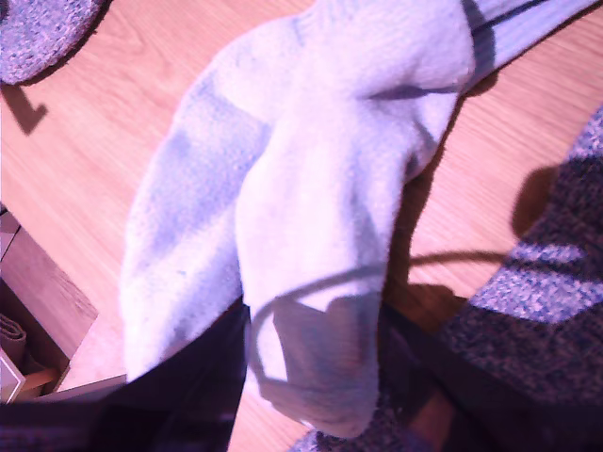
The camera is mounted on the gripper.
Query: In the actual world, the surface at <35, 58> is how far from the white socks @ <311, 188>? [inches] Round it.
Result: They're about 7 in apart.
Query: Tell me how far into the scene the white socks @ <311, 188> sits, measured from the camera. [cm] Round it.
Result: It's about 13 cm away.
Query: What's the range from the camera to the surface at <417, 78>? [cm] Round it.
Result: Looks like 13 cm.
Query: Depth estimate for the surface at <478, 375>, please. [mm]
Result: Looks like 88 mm.
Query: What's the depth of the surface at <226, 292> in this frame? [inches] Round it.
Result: Roughly 6 in from the viewpoint.
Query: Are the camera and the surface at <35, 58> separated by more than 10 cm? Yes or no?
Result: yes
